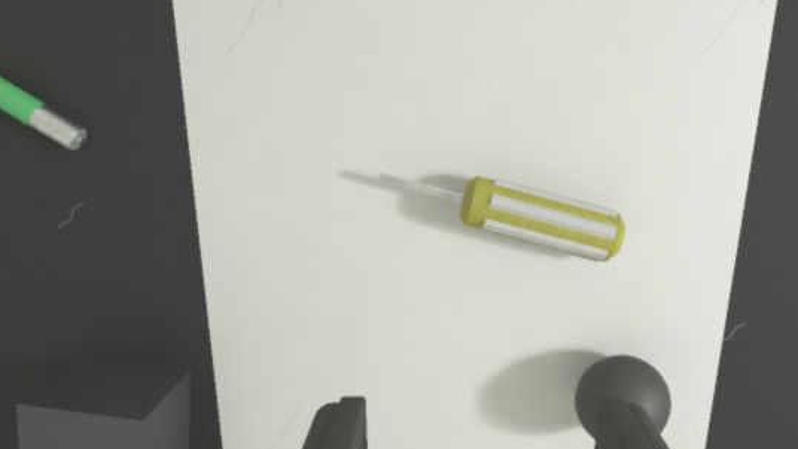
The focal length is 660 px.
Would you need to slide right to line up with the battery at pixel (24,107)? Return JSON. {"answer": false}
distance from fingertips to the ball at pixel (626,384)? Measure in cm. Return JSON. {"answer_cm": 12.3}
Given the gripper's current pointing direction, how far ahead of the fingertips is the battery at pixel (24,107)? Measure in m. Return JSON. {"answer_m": 0.126}
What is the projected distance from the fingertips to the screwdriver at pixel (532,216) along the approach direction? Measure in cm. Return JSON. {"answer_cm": 11.0}
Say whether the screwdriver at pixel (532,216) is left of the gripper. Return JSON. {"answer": false}
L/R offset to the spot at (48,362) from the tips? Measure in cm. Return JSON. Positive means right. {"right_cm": -18.9}
